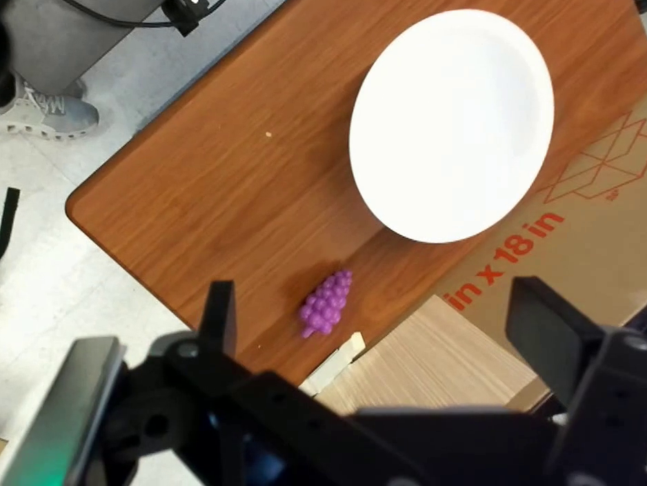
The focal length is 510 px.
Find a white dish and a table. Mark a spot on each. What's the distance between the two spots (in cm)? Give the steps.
White dish: pixel (453, 127), depth: about 53.3 cm
Table: pixel (232, 182), depth: about 49.7 cm
Difference across the image: about 23.7 cm
Depth difference = 53.3 - 49.7 = 3.6 cm
Total distance = sqrt(difference across the image^2 + depth difference^2) = sqrt(23.7^2 + 3.6^2) = 24.0 cm
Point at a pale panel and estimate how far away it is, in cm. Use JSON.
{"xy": [432, 361], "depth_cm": 54.1}
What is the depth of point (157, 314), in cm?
126.9
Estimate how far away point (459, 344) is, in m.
0.535
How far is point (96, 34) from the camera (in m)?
0.441
